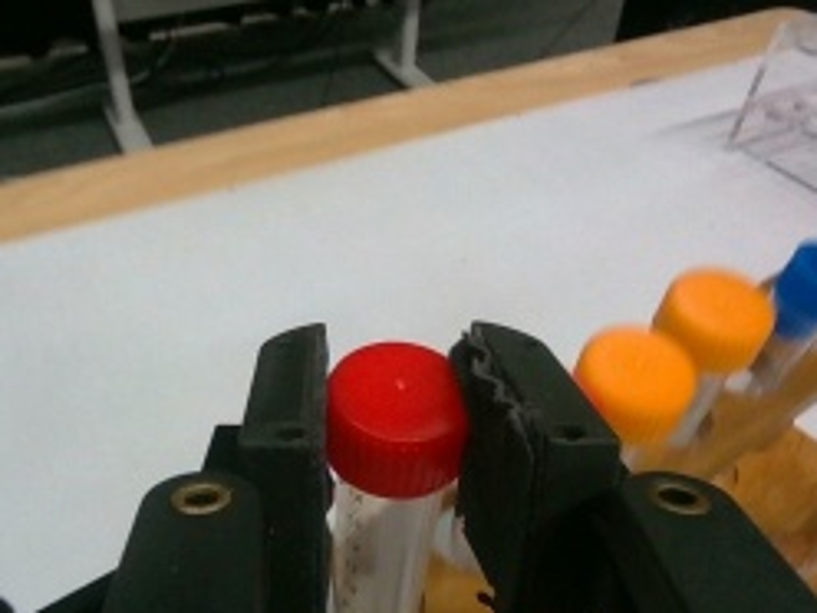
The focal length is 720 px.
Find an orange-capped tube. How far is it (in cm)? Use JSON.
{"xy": [716, 314], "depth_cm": 14.0}
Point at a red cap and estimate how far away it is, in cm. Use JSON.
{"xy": [393, 439], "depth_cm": 8.5}
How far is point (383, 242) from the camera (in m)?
0.368
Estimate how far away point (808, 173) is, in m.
0.411
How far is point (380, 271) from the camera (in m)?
0.351
